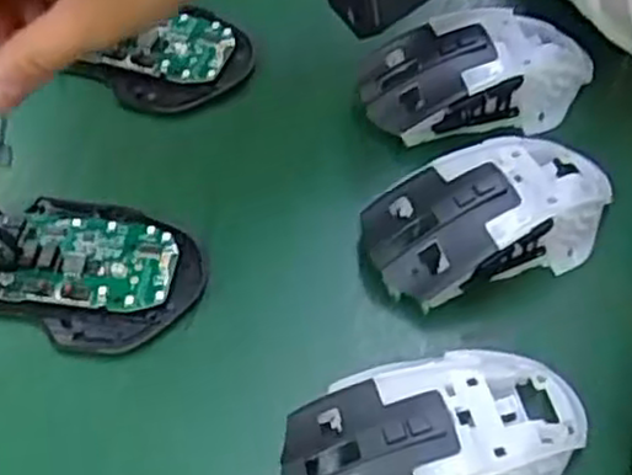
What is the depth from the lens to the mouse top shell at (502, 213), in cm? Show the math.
Edges: (361, 253), (611, 183)
Real size parallel to the image plane ≈ 11.2 cm
Size in the image = √((611 − 361)² + (253 − 183)²) = 260 px
Focal length ≈ 850 px
Depth = focal length × real size ÷ size in the image = 850 × 11.2 ÷ 260 = 36.6 cm
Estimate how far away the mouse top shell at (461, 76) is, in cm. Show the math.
Edges: (357, 88), (594, 65)
Real size parallel to the image plane ≈ 11.5 cm
Size in the image = √((594 − 357)² + (88 − 65)²) = 238 px
Depth = focal length × real size ÷ size in the image = 850 × 11.5 ÷ 238 = 41.1 cm
